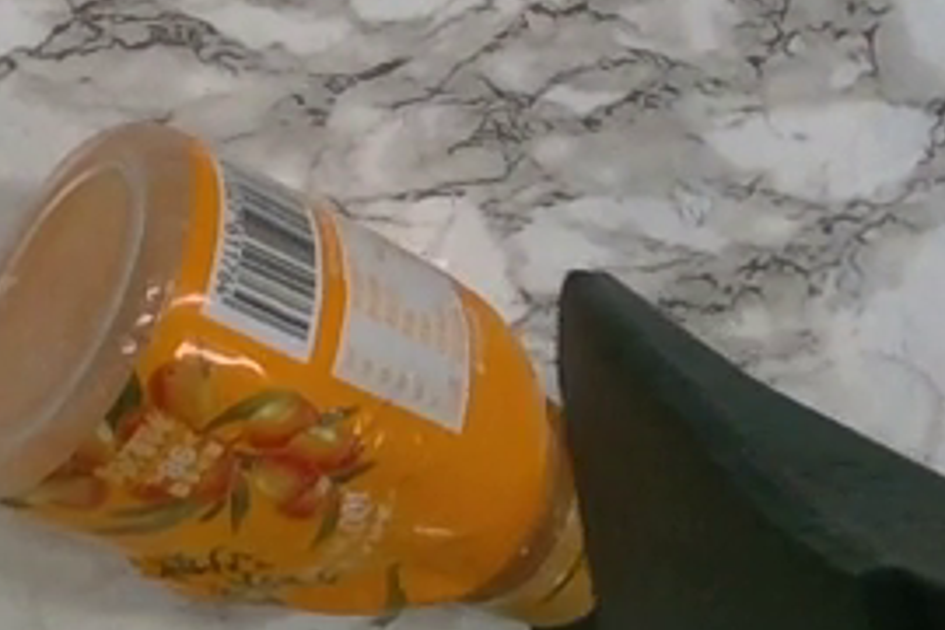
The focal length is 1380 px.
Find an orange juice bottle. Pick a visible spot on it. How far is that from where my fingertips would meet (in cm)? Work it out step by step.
Where the fingertips would meet: pixel (243, 303), depth: about 14.9 cm
Orange juice bottle: pixel (218, 383), depth: about 18.9 cm
Ahead = object depth - fingertip depth = 18.9 - 14.9 = 4.0 cm
Right of the fingertips: about -0.5 cm
Down from the fingertips: about 1.6 cm
Distance = sqrt(ahead^2 + right^2 + down^2) = sqrt(4.0^2 + (-0.5)^2 + 1.6^2) = 4.3 cm
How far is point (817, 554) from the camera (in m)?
0.077
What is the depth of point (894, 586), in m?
0.068
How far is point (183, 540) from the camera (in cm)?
20.1
